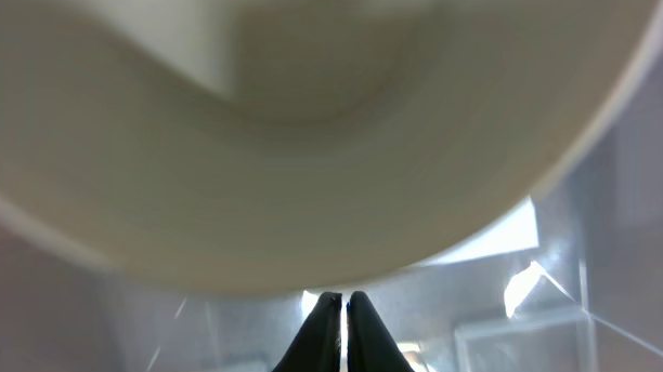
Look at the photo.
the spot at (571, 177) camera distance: 172 millimetres.
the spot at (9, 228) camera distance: 170 millimetres.
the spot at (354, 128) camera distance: 151 millimetres.
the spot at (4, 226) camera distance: 170 millimetres.
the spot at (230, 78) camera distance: 151 millimetres.
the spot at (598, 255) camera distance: 179 millimetres.
